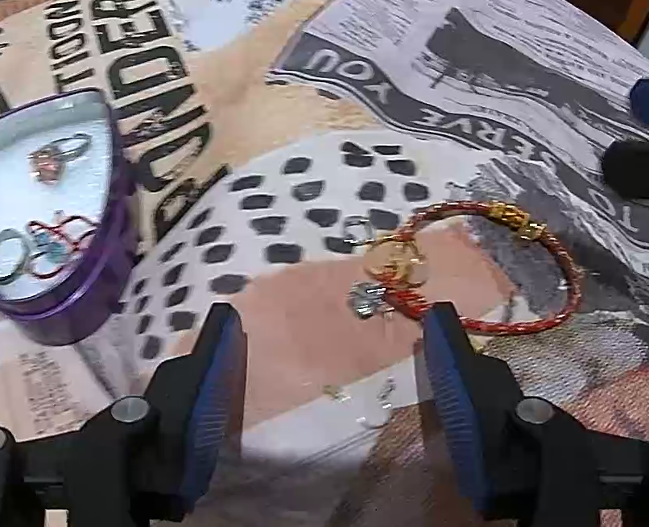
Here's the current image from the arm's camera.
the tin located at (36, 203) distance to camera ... 17.0 centimeters
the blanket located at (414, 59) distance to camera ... 23.9 centimeters
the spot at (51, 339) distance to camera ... 16.1 centimeters
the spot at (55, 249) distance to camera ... 15.8 centimeters
